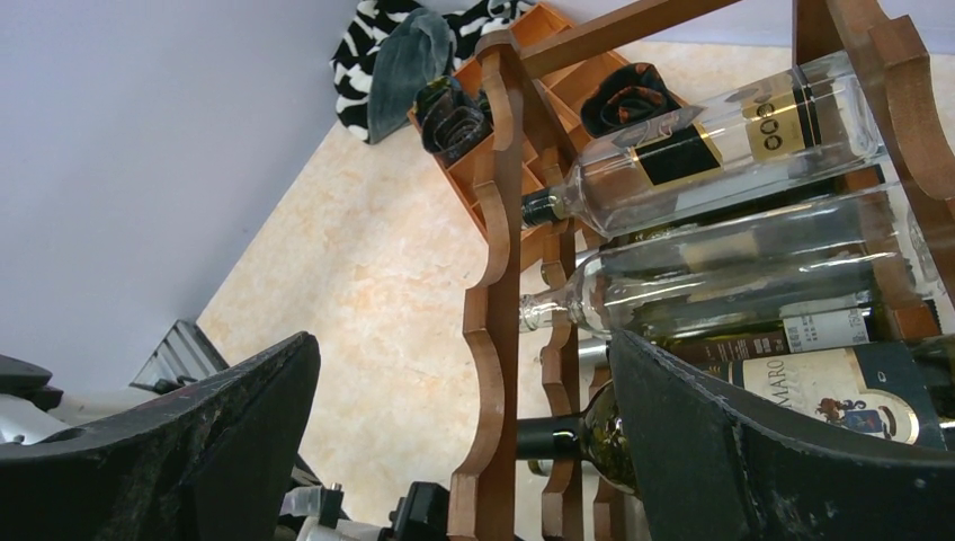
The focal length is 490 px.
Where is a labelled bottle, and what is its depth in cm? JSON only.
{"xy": [781, 134], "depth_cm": 29.6}
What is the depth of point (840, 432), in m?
0.078
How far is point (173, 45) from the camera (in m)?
0.778
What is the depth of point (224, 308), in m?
0.872
